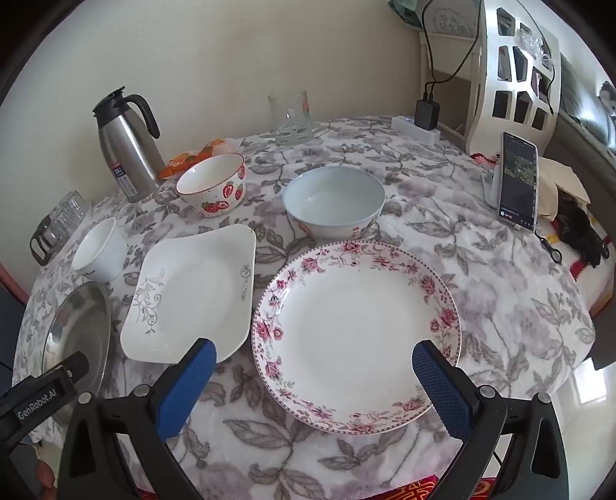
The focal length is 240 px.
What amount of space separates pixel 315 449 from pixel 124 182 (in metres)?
0.599

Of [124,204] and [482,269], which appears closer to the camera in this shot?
[482,269]

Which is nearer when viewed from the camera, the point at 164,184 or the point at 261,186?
the point at 261,186

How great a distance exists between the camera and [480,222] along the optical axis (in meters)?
0.269

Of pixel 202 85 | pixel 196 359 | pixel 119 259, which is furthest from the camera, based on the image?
pixel 202 85

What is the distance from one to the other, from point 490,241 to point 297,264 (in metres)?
0.259

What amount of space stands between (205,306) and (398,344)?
7.97 inches

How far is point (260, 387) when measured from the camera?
0.621 feet

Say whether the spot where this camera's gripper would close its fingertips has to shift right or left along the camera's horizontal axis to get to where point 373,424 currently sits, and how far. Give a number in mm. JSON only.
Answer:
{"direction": "right", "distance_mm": 44}

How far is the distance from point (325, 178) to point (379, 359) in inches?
8.80

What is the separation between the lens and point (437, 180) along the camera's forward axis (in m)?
0.336

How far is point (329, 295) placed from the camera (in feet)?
0.766

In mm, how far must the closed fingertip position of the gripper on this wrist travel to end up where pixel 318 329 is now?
88

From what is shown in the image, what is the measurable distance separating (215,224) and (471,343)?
36.0 cm

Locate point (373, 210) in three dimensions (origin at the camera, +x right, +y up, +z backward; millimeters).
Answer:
(68, 68, -253)

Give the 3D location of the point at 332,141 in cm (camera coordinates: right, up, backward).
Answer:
(4.2, 27.5, -44.5)

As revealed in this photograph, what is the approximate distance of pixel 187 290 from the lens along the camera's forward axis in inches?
10.04

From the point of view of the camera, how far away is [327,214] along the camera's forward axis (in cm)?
27.8

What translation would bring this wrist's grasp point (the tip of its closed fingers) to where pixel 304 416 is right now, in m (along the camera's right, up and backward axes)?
(-0.007, -0.070, -0.021)

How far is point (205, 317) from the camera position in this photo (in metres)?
0.231

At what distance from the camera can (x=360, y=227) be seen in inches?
9.01

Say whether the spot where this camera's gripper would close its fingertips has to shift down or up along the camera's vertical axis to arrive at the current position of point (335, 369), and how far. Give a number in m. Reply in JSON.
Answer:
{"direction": "down", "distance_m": 0.048}

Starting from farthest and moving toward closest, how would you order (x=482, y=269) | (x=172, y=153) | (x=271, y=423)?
(x=172, y=153) > (x=482, y=269) > (x=271, y=423)

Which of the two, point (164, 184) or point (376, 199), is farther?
point (164, 184)

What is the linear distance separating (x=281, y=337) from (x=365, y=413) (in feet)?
0.327

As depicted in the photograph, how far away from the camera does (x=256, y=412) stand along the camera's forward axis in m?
0.176

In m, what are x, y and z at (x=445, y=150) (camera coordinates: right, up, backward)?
(0.287, 0.259, -0.402)
